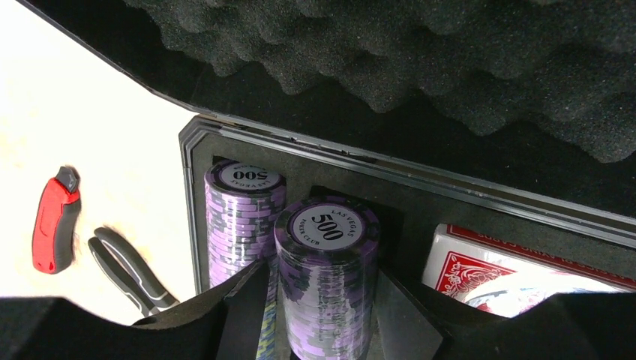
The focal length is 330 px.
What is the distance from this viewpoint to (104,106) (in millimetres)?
243

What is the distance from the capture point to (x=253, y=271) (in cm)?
11.9

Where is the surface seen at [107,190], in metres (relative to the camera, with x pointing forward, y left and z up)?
(0.285, 0.191, -0.006)

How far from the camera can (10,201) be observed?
368 millimetres

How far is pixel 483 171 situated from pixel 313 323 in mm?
78

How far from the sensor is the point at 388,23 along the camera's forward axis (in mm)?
79

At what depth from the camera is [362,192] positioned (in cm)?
12.7

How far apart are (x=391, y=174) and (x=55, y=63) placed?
277 millimetres

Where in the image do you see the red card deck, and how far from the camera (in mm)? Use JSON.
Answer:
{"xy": [481, 263], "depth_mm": 112}

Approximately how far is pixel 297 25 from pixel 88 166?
27.6cm

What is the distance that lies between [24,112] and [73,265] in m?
0.179

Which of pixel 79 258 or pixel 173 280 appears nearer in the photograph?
pixel 173 280

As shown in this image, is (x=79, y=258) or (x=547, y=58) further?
(x=79, y=258)

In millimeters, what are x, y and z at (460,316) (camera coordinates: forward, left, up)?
(74, -31, -30)

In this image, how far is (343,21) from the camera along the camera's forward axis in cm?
8.8

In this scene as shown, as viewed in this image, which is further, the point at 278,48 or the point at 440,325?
the point at 278,48

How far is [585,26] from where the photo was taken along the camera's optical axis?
0.062 m

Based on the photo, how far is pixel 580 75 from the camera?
74mm
